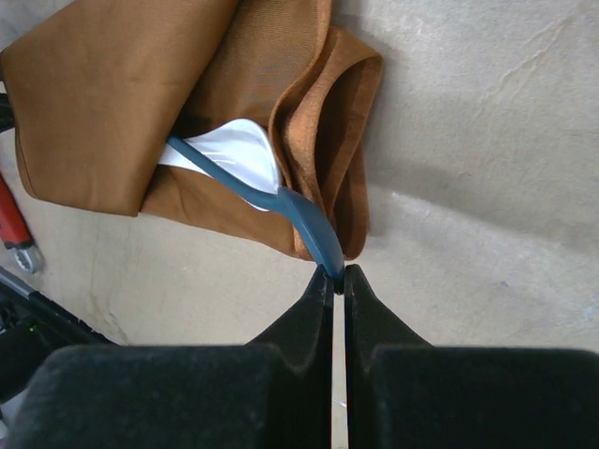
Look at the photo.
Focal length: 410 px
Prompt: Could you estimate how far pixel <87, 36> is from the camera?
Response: About 22.1 cm.

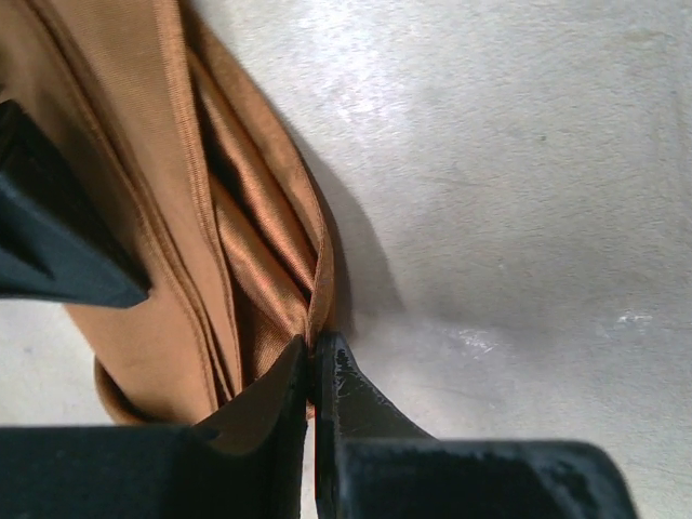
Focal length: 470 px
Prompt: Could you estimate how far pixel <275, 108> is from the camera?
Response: About 14.7 cm.

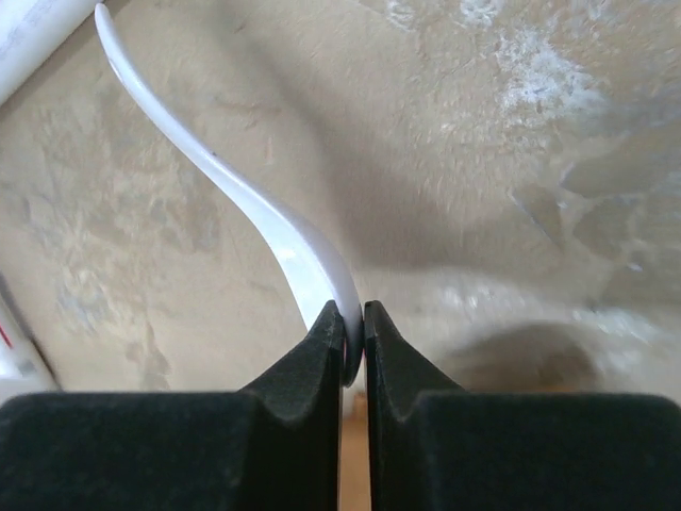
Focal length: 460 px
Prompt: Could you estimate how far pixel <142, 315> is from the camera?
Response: About 28.4 cm.

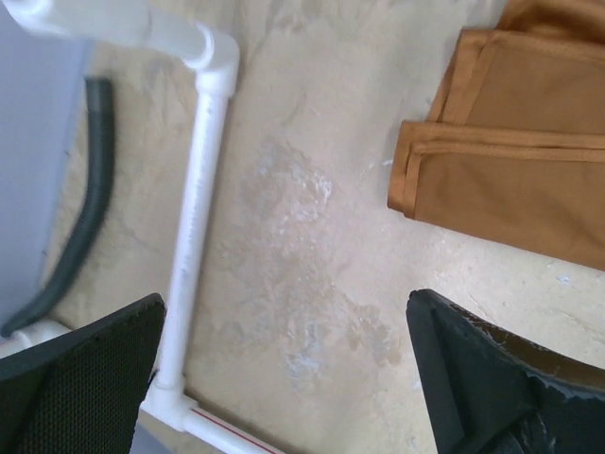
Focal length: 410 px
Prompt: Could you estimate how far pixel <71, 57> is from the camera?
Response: About 43.3 cm.

